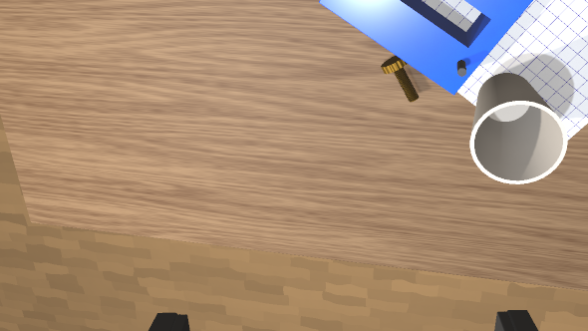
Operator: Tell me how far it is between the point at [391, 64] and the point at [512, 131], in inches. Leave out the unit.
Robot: 5
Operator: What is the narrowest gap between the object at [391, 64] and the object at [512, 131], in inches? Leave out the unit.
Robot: 2
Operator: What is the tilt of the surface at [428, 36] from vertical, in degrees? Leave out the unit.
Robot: 90
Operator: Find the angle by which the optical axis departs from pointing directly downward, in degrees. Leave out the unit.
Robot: 33
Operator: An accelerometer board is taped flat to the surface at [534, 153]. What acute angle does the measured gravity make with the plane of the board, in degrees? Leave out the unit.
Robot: 7
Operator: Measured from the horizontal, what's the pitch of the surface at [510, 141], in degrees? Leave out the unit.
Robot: 83
